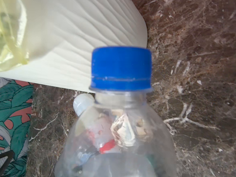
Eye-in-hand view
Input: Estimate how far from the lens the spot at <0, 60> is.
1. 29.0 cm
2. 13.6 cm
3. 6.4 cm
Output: 2
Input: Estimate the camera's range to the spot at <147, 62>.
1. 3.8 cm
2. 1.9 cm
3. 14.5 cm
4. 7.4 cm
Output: 4
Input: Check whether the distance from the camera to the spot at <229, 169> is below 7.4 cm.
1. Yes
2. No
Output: 2
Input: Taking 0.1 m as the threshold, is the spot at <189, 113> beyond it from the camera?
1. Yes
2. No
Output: 1
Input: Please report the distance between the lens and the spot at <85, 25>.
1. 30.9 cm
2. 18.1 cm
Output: 2
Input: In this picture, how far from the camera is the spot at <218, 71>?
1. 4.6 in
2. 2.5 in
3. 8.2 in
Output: 3
